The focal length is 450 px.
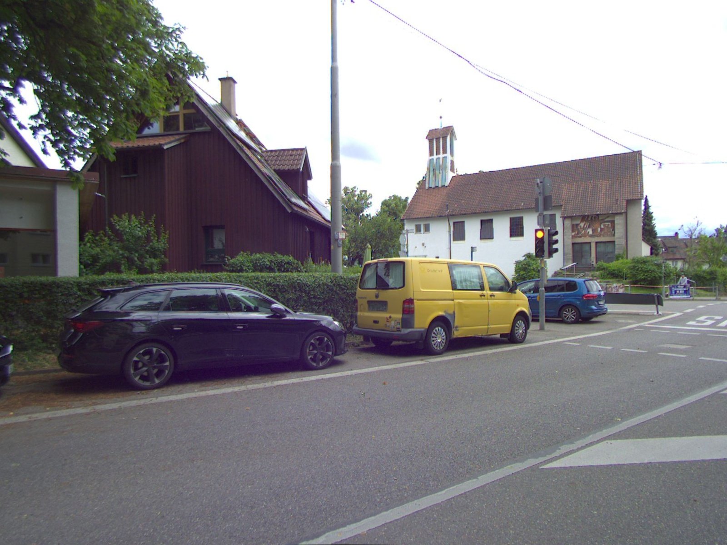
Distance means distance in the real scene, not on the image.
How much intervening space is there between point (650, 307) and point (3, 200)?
24.3 metres

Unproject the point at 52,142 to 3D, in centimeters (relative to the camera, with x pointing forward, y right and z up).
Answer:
(723, -516, 207)

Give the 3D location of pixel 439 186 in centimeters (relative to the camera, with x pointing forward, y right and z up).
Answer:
(5844, 974, 1068)

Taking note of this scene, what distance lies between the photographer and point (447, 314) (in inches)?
373

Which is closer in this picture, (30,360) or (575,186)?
(30,360)

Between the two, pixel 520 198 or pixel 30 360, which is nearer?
pixel 30 360

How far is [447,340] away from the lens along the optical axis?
10779 millimetres

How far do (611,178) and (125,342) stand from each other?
5138cm

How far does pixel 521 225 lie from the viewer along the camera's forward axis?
50.0 metres

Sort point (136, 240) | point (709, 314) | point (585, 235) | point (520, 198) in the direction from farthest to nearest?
point (520, 198) → point (585, 235) → point (709, 314) → point (136, 240)

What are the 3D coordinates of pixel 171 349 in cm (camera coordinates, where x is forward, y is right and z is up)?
(634, -278, -106)

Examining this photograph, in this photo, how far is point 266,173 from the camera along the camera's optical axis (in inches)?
626

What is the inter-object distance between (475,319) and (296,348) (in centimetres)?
450

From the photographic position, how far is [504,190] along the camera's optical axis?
52.2 m

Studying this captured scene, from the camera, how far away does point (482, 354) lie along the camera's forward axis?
8.75m

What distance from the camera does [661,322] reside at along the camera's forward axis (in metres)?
14.8

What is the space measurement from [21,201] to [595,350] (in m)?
14.5

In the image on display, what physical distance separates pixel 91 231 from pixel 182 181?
14.3 feet

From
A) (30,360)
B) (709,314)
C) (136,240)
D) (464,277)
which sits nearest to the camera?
(30,360)

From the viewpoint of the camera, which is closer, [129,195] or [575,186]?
[129,195]

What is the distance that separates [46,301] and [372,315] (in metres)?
6.03

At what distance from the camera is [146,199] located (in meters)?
15.2

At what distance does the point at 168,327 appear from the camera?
618 centimetres
